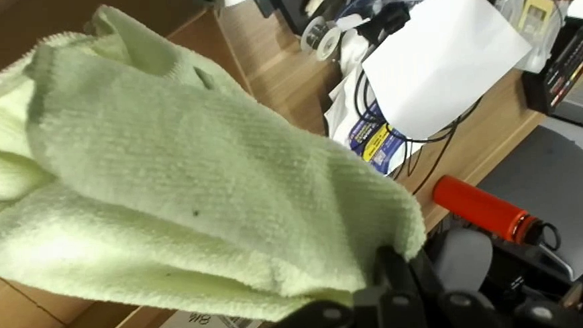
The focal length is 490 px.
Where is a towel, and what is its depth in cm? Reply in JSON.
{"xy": [109, 181], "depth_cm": 15.5}
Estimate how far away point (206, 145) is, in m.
0.16
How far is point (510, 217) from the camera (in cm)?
108.5
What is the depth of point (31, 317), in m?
0.63
